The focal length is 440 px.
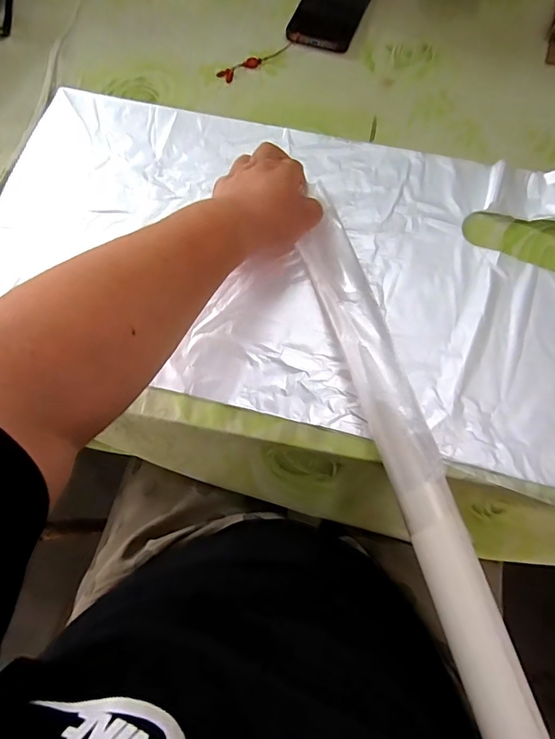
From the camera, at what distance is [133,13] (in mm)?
531

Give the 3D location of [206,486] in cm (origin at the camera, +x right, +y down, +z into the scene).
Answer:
(-7.2, 11.9, 45.6)

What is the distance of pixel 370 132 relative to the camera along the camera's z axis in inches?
18.33

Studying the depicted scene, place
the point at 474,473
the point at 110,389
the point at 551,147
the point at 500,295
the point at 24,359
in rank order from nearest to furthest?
the point at 24,359
the point at 110,389
the point at 474,473
the point at 500,295
the point at 551,147

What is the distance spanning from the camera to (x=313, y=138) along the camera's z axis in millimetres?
465

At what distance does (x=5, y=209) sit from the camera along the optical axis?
1.481 feet

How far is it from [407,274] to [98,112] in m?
0.386

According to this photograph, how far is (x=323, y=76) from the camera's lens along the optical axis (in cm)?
49.2

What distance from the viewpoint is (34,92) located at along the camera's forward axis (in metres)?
0.496

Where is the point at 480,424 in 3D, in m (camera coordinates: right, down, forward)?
(0.169, 0.046, 0.365)

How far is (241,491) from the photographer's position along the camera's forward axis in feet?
1.496

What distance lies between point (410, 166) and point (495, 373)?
231mm

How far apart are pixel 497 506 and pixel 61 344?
409 mm

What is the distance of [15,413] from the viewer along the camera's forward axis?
0.688ft

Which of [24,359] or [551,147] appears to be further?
[551,147]

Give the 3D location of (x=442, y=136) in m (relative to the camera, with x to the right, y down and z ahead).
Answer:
(0.177, -0.250, 0.459)

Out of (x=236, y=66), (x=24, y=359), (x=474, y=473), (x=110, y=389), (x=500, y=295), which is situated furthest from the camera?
(x=236, y=66)

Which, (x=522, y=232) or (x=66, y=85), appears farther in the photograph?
(x=66, y=85)

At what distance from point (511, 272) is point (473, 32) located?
0.324m

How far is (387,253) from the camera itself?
42.1 cm

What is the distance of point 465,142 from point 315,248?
0.210m

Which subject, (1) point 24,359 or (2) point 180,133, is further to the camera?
(2) point 180,133

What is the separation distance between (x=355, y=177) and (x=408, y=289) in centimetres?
13.5
